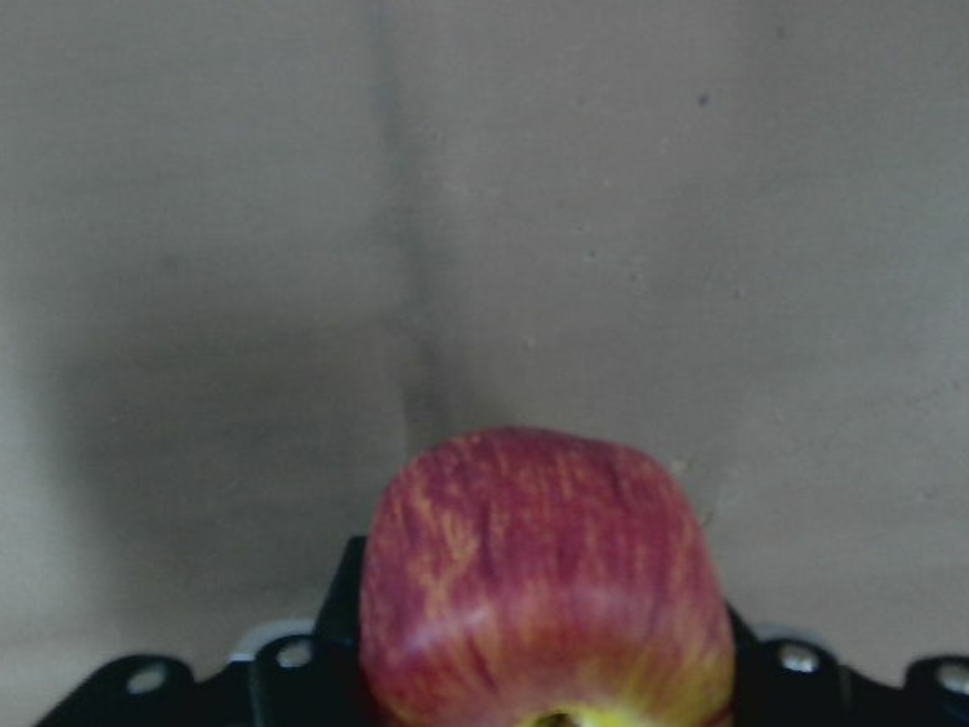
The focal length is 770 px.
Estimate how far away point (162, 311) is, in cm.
15.7
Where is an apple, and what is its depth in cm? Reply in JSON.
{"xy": [540, 589], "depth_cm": 10.7}
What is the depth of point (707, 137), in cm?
14.7
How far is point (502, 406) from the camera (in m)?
0.160
